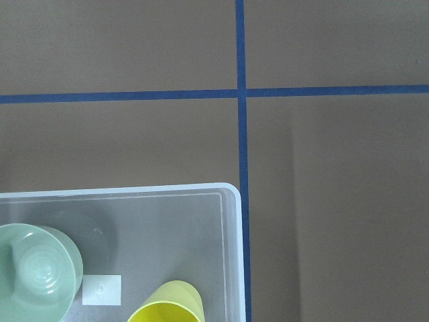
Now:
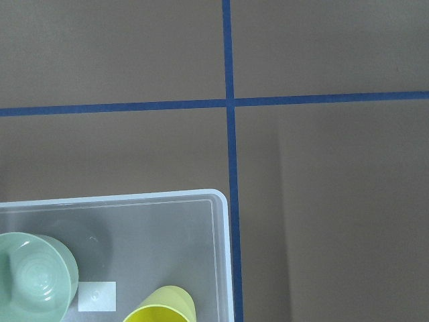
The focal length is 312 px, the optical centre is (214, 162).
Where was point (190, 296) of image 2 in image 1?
[197, 292]
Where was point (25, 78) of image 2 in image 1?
[28, 63]
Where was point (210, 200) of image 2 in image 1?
[219, 194]
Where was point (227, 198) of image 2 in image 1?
[240, 193]
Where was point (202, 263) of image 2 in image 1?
[209, 259]
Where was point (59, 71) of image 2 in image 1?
[65, 57]
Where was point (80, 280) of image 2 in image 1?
[84, 273]
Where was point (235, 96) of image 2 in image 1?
[247, 87]
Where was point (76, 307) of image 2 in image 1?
[80, 300]
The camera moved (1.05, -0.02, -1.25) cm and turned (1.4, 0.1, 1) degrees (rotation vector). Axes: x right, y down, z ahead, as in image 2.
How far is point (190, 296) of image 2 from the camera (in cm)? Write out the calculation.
Match in image 1: (197, 292)
Lens distortion: small
Corrected for the turn = (197, 292) rotated by (-1.4, -0.1, -1) degrees = (199, 301)
Disparity in x = 199 - 190 = 9 px, too small to triangulate
Depth by eye ≈ 36.1 cm
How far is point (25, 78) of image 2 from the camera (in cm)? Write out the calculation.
Match in image 1: (28, 63)
Lens distortion: small
Corrected for the turn = (28, 63) rotated by (-1.4, -0.1, -1) degrees = (27, 74)
Disparity in y = 74 - 78 = -4 px, too small to triangulate
Depth by eye ≈ 38.1 cm
